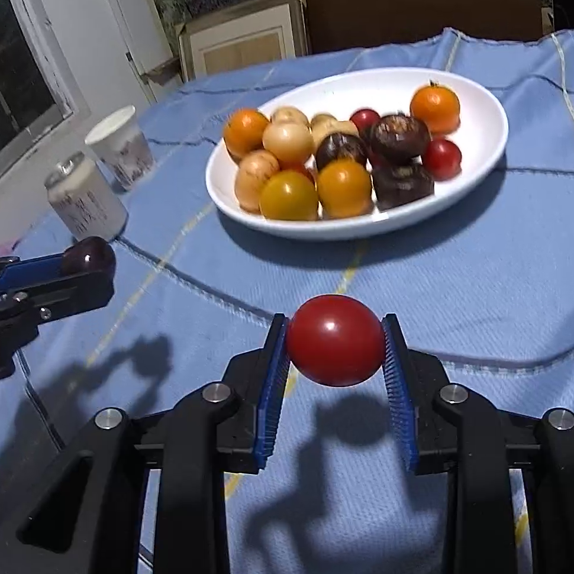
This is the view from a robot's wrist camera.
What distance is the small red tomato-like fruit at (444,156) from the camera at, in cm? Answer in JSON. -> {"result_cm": 24.5}
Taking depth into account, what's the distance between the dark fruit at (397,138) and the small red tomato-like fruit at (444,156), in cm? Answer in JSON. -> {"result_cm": 3.7}
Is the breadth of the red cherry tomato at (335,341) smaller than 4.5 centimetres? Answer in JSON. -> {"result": true}
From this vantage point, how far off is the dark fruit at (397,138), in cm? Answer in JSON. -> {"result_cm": 23.7}
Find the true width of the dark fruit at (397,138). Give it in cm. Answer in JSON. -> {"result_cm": 3.8}
